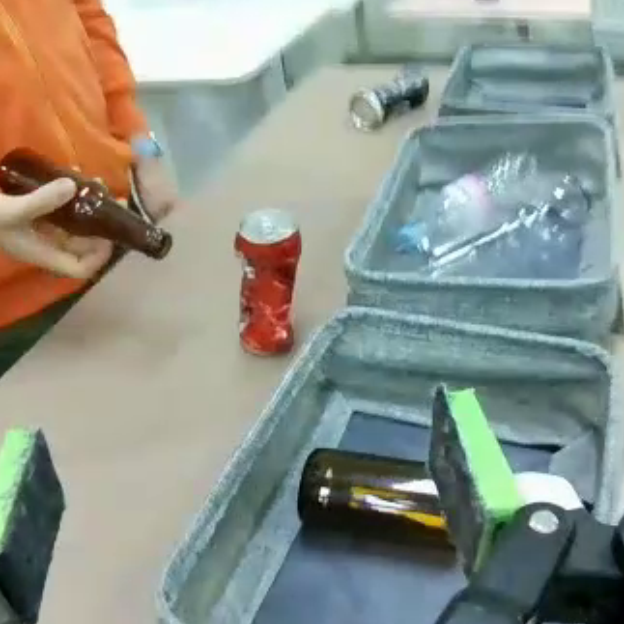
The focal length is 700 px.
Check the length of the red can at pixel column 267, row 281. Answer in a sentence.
Physically, the red can at pixel column 267, row 281 is about 13.0 cm in length.
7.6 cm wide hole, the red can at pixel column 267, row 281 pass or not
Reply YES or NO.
YES
